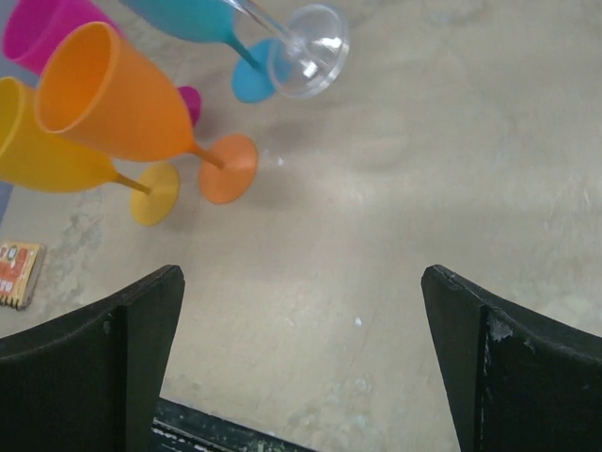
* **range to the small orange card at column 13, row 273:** 54.3 cm
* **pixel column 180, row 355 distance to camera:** 37.9 cm
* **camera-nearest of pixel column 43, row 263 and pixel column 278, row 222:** Pixel column 278, row 222
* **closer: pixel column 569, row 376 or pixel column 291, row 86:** Pixel column 569, row 376
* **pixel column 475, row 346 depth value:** 10.5 cm
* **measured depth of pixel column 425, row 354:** 27.4 cm
